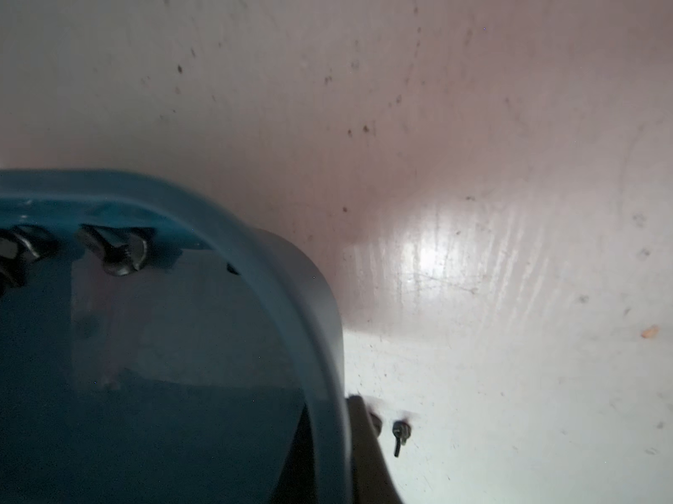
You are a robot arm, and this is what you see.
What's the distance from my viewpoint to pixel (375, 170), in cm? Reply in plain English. Around 10.0 cm.
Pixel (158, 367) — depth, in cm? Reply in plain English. Close to 15.1 cm.
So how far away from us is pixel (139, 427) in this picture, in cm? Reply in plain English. Close to 15.5 cm.
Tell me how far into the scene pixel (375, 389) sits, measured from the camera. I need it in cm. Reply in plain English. Looks like 17.6 cm.
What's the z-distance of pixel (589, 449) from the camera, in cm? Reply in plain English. The camera is 14.6 cm from pixel (589, 449).
